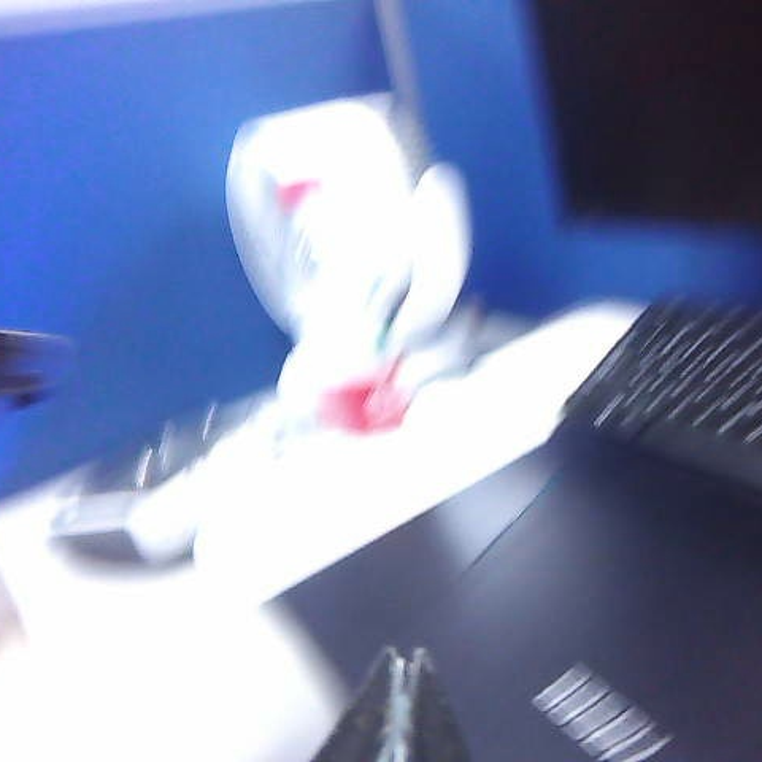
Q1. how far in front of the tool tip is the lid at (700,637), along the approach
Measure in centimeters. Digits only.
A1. 15.0

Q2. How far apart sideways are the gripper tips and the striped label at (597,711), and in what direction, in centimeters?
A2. right by 5.7

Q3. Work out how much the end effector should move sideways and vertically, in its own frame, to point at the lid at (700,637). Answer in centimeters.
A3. right by 10.6 and down by 17.9

